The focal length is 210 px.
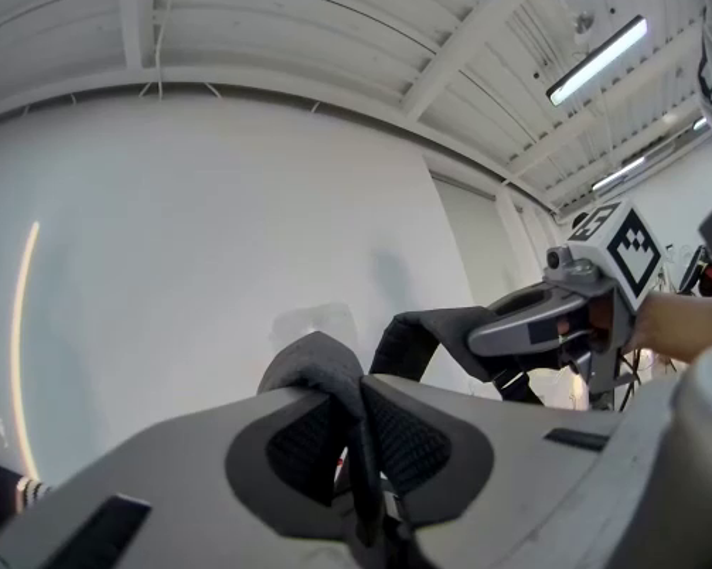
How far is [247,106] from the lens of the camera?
943 millimetres

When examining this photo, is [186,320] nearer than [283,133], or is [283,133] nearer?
[186,320]

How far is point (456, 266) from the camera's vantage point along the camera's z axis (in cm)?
132.9

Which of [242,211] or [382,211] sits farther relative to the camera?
[382,211]

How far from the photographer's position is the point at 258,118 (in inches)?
37.65

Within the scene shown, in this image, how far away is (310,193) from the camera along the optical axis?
97.7cm

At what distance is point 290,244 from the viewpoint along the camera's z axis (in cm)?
86.4

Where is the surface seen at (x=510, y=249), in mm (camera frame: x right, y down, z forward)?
(1800, -377, 2191)

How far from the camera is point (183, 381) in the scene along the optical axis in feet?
1.826

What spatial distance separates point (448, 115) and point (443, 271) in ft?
4.645

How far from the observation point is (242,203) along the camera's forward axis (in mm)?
808

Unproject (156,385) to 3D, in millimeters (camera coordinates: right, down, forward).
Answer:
(-650, 352, 507)

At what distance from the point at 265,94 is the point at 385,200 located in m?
1.102

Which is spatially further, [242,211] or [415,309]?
[415,309]

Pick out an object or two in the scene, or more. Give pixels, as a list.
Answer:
- padded strap [320,378]

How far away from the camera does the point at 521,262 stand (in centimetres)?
222.7

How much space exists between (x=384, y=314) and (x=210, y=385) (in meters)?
0.751

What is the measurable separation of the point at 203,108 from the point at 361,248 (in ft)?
4.045
